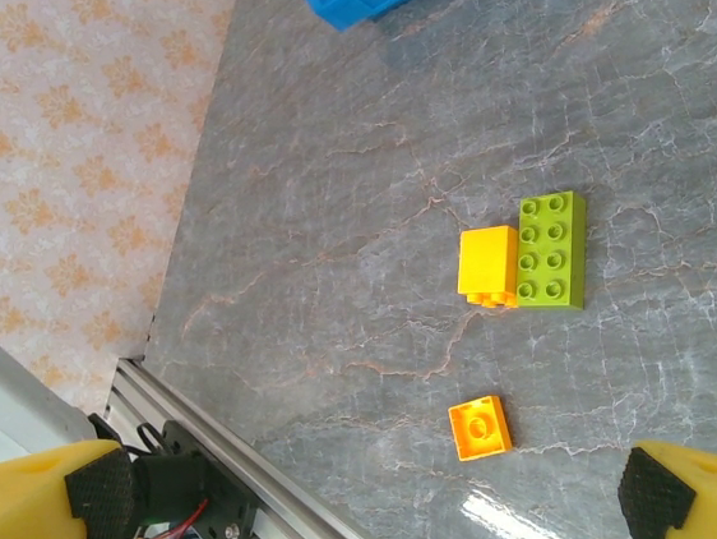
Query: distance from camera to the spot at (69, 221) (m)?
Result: roughly 0.685m
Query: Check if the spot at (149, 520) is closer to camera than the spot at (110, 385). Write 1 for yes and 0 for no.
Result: 1
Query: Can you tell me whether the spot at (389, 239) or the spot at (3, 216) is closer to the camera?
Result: the spot at (389, 239)
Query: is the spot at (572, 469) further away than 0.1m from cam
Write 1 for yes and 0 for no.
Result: 1
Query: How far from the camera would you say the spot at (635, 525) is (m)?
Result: roughly 0.086m
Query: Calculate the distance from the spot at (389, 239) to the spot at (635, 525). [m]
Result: roughly 0.313m
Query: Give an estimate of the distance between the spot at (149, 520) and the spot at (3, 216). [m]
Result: roughly 0.433m
